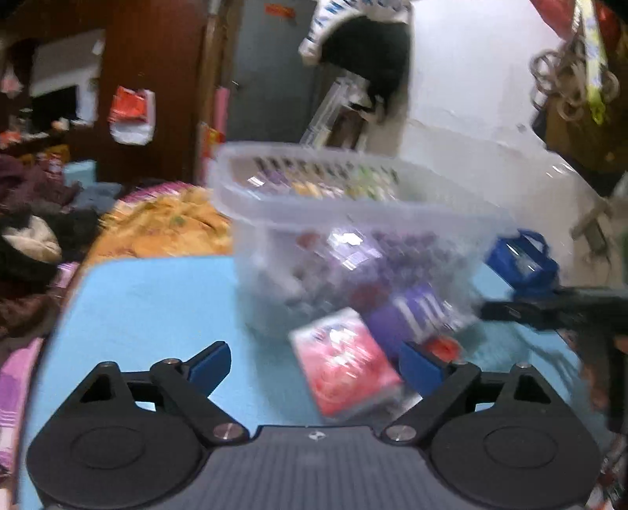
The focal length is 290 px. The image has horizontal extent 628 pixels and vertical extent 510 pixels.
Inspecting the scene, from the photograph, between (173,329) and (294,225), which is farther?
(173,329)

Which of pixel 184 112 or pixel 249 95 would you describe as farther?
pixel 249 95

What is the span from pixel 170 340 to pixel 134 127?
2267 mm

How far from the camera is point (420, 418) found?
0.063 metres

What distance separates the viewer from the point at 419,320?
0.204 m

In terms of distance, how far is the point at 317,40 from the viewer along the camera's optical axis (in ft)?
3.023

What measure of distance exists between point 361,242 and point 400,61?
4.429 feet

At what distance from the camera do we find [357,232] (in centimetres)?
18.7

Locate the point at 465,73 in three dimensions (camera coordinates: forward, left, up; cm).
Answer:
(78.3, -56.9, 76.7)

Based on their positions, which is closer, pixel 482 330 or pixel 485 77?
pixel 482 330

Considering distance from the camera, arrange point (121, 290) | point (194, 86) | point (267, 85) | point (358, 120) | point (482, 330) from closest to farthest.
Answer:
point (121, 290)
point (482, 330)
point (358, 120)
point (194, 86)
point (267, 85)

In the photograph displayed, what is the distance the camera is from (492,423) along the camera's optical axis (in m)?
0.055

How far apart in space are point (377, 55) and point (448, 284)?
4.157ft

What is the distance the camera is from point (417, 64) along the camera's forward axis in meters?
1.012

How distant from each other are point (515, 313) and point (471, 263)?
0.264ft

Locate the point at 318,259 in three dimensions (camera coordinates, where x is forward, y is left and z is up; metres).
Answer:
(0.195, -0.003, 0.013)

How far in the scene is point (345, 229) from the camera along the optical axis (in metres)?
0.180

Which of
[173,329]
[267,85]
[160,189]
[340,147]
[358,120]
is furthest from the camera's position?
[267,85]

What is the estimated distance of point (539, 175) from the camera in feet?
1.979

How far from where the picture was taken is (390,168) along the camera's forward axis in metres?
0.362

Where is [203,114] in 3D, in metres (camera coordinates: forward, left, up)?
(2.126, 0.951, 1.426)

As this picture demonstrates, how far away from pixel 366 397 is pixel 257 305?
0.107 m

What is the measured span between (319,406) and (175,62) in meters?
2.431
